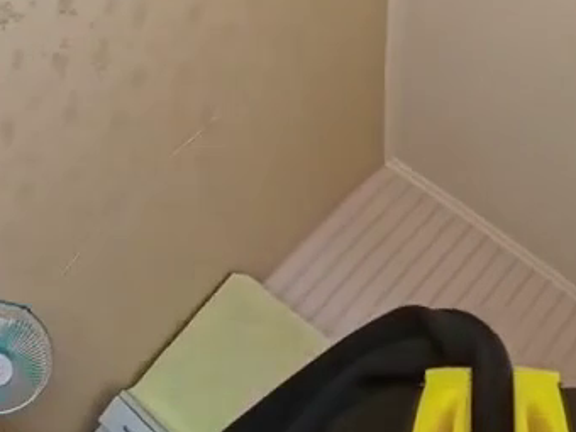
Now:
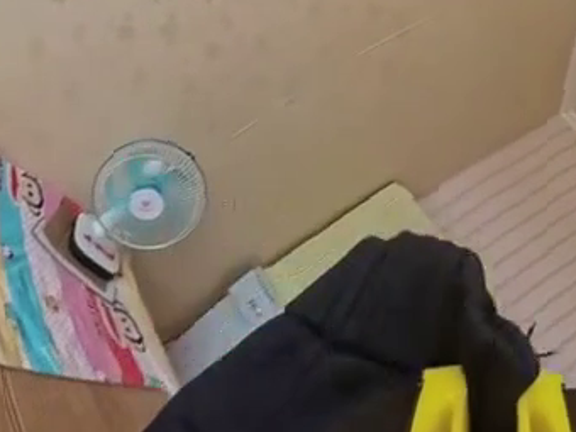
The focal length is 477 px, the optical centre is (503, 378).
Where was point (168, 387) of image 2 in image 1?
out of view
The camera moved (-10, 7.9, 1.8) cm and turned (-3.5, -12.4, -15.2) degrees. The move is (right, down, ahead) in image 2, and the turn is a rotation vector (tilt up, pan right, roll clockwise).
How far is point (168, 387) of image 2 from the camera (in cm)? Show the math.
In image 1: out of view, so can't triangulate
Estimated depth ≈ 126.8 cm
